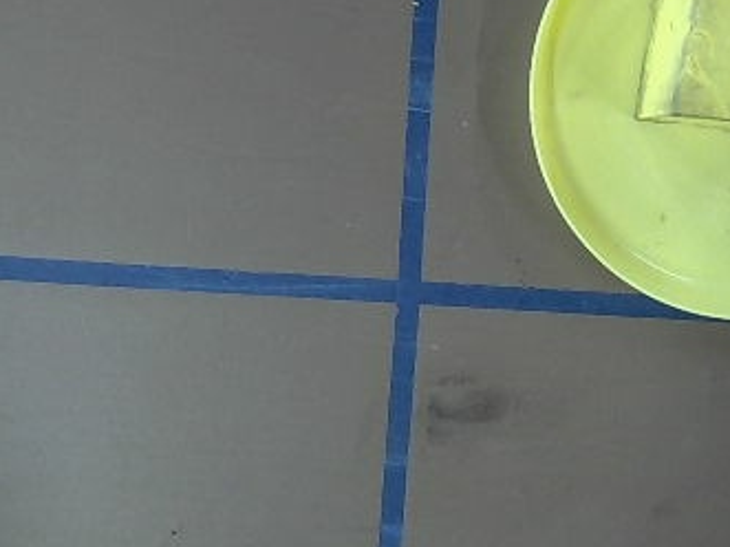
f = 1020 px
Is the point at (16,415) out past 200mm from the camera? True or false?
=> true
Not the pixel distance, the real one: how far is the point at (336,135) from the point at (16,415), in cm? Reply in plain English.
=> A string stretched from the point at (336,135) to the point at (16,415) would measure 17.9cm.
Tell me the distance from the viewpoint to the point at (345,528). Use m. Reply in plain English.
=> In camera coordinates, the point at (345,528) has a depth of 0.447m.
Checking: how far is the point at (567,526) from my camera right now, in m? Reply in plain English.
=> The point at (567,526) has a depth from the camera of 0.445m.
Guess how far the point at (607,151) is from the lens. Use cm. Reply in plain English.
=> In this image, the depth of the point at (607,151) is roughly 42.3cm.
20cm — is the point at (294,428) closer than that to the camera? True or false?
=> false
